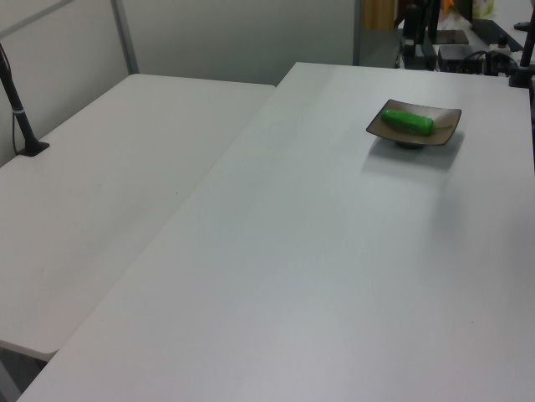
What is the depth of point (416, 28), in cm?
99.4
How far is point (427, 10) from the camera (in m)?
1.017
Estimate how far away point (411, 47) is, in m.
1.032
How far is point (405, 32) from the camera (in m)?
1.006
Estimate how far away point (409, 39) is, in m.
1.026
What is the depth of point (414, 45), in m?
1.036
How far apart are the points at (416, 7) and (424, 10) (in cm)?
4.6
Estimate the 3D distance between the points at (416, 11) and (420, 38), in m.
0.139
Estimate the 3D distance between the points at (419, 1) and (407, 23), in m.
0.050
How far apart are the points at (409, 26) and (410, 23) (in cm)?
3.0
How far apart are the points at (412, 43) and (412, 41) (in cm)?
0.3
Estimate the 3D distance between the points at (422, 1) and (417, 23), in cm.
5.0
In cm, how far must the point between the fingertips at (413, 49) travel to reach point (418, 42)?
4.4
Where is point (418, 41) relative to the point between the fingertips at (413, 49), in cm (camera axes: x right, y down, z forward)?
1.9, -2.7, 2.9
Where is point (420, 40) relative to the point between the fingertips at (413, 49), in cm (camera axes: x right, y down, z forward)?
2.2, -2.8, 2.7
